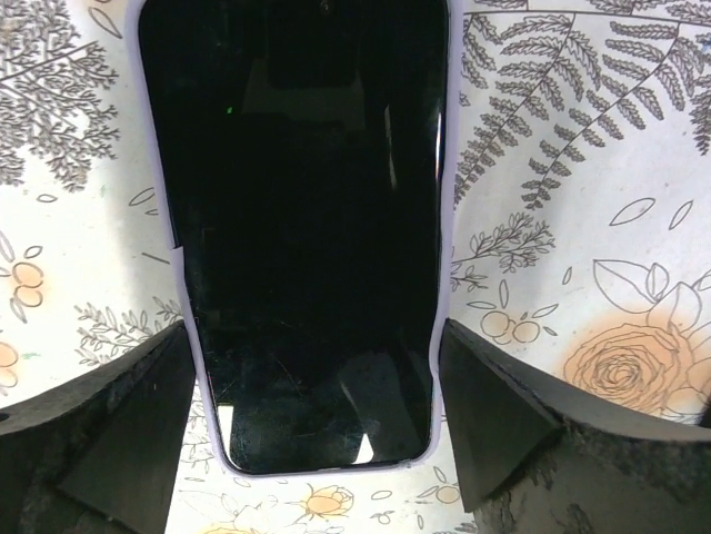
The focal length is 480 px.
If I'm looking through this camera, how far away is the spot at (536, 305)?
~15.3 cm

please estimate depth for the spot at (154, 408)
~10.6 cm

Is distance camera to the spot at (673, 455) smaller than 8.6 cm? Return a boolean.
True

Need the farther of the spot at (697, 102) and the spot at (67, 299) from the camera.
The spot at (67, 299)

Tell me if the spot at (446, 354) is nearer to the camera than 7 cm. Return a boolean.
False

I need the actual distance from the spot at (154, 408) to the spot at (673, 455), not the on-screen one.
~9.6 cm

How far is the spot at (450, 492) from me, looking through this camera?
~18.6 cm

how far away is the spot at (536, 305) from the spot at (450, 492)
~8.4 cm

